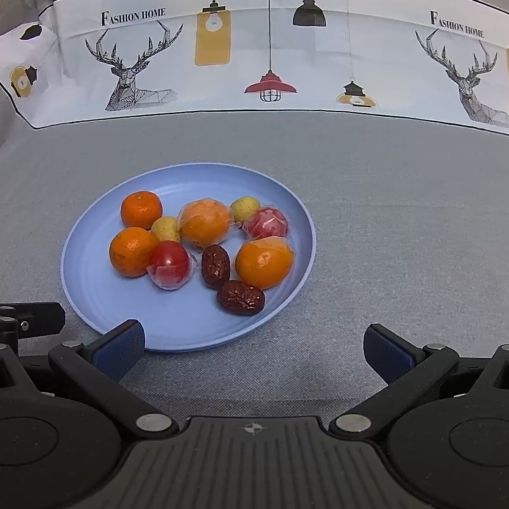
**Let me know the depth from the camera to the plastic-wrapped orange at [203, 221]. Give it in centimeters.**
25.5 cm

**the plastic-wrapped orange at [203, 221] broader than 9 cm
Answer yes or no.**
no

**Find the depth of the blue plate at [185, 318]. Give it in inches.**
9.0 in

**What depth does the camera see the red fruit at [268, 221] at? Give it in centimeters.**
26.2 cm

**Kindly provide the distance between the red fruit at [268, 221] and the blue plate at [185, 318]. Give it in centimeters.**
9.7 cm

